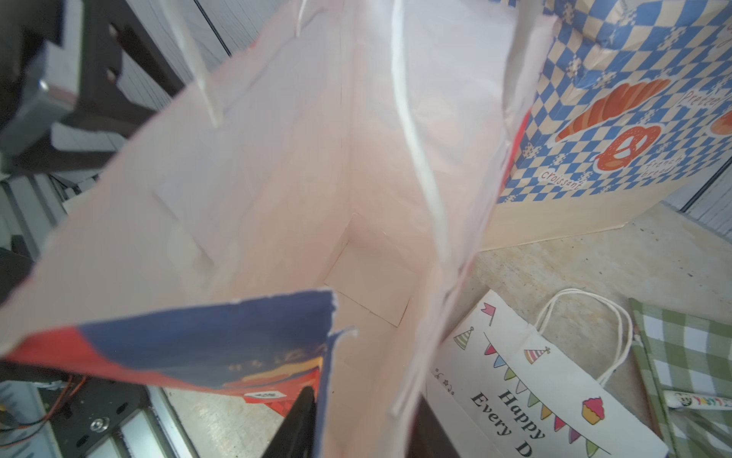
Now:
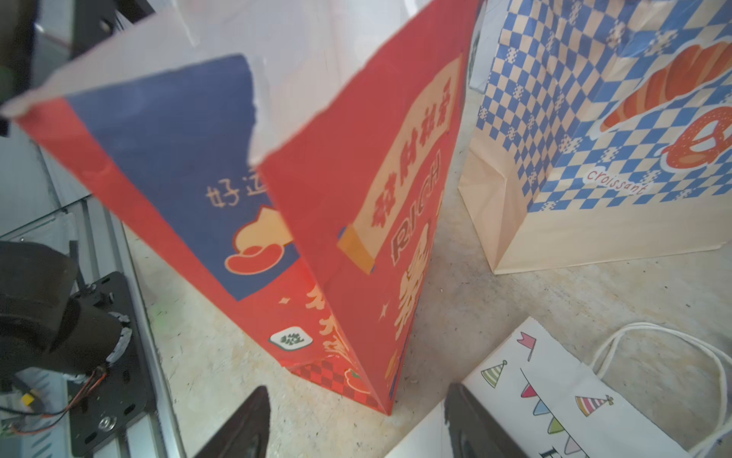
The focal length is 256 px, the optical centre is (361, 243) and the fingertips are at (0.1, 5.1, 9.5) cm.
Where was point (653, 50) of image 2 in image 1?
[598, 85]
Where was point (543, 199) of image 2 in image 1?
[507, 193]
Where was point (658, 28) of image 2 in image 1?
[604, 69]
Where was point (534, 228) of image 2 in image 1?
[497, 216]
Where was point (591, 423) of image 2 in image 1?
[534, 368]
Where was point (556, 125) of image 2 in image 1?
[521, 132]
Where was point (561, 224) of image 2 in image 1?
[517, 212]
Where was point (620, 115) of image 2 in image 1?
[570, 130]
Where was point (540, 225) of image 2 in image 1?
[501, 213]
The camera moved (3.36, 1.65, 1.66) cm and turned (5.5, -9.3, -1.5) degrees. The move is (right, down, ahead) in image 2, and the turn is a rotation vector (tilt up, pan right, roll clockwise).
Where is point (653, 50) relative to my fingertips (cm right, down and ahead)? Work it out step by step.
Match in image 1: (598, 85)
Lens distortion: small
Without the rotation = (598, 85) rotated by (-5.5, 9.3, 1.5) degrees = (676, 99)
Disparity in y = 99 - 50 = 49 px
Pixels from centre = 99 - 243 = -144 px
Depth = (focal length * move down - pixels from centre * move ahead) / disparity = (256 * 1.65 - (-144) * 1.66) / 49 = (422.4 - (-239.04)) / 49 = 661.44 / 49 = 13.5 cm
Right of the camera: about 15.3 cm
Down from the camera: about -9.5 cm
Offset = (right, down, depth) - fingertips = (15.3, -9.5, 13.5) - (0.1, 5.1, 9.5) = (15.2, -14.6, 4.0) cm
Is that point where the fingertips would close? no
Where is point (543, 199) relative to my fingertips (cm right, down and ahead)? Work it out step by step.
Match in image 1: (507, 193)
Lens distortion: small
Without the rotation = (507, 193) rotated by (-5.5, 9.3, 1.5) degrees = (567, 219)
Disparity in x = 567 - 543 = 24 px
Pixels from centre = 567 - 361 = 206 px
Depth = (focal length * move right - pixels from centre * move ahead) / disparity = (256 * 3.36 - 206 * 1.66) / 24 = (860.16 - 341.96) / 24 = 518.2 / 24 = 21.6 cm
Right of the camera: about 15.3 cm
Down from the camera: about -3.5 cm
Offset = (right, down, depth) - fingertips = (15.3, -3.5, 21.6) - (0.1, 5.1, 9.5) = (15.2, -8.6, 12.1) cm
Is that point where the fingertips would close? no
